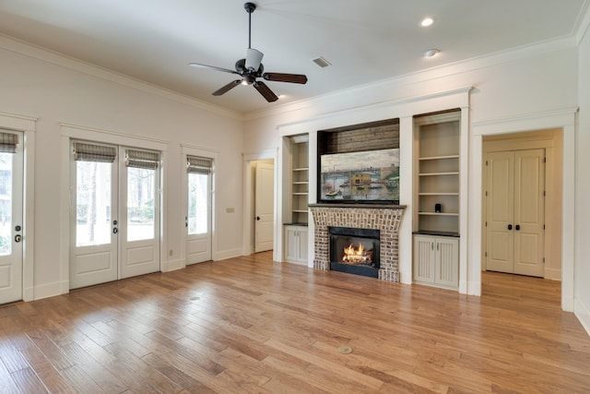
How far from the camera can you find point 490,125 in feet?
13.9

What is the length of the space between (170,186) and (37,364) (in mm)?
3673

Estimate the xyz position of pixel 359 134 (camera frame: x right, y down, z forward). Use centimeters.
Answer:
(130, -128, 582)

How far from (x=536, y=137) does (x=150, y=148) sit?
722 cm

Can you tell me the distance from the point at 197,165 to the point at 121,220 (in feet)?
6.27

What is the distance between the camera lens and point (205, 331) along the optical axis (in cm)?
313

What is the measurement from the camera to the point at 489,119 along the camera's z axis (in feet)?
13.9

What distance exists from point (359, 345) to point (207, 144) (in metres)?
5.21

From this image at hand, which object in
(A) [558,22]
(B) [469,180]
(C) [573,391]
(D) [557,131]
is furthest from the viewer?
(D) [557,131]

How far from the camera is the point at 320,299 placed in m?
4.12

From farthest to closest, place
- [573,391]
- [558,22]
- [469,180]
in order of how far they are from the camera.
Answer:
[469,180], [558,22], [573,391]

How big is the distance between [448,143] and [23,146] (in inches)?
259

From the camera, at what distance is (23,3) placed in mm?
3125

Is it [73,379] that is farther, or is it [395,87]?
[395,87]

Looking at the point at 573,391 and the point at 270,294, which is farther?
the point at 270,294

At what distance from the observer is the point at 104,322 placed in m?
3.35

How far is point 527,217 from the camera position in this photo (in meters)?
5.42

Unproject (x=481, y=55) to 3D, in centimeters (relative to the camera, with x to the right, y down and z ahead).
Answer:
(276, -208, 423)

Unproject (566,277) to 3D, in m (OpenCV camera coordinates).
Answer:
(3.52, 1.04, 3.71)

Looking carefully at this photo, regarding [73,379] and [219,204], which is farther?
[219,204]

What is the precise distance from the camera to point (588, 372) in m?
2.42

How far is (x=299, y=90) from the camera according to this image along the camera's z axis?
18.5 ft

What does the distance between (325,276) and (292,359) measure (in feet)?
9.25
